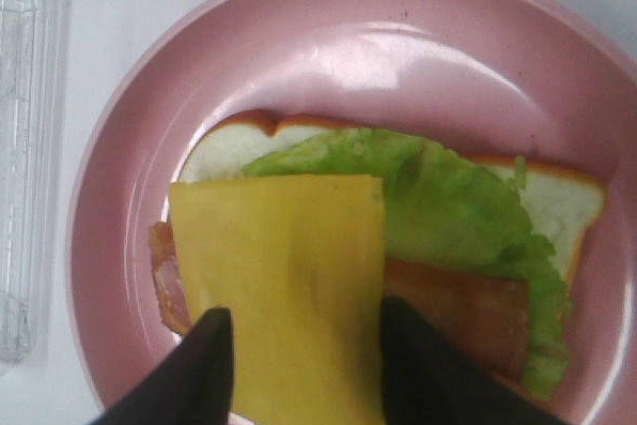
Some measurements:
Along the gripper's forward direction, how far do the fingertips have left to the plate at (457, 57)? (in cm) 6.9 cm
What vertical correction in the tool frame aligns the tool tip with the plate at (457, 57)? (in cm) 5.5 cm up
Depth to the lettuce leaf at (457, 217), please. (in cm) 15.4 cm
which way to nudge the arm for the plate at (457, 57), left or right right
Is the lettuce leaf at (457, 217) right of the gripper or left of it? right
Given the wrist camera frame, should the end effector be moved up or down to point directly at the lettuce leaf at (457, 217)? up
